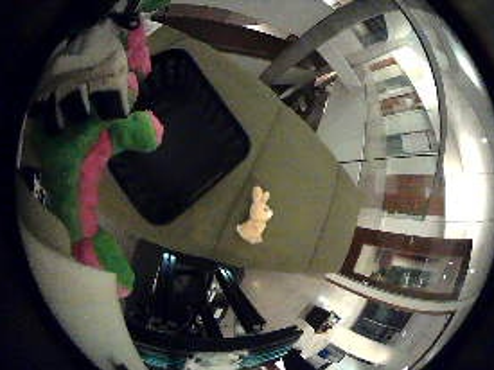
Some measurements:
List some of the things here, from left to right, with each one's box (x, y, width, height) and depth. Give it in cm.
1. black plastic tray: [110, 48, 140, 177]; 39.8 cm
2. yellow bunny toy: [237, 187, 36, 57]; 42.5 cm

